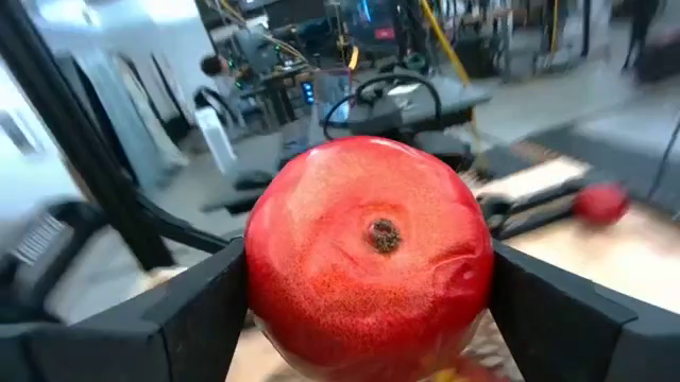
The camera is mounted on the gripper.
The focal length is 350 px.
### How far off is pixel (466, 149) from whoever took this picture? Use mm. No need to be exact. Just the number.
344

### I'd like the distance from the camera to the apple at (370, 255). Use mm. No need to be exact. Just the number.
87

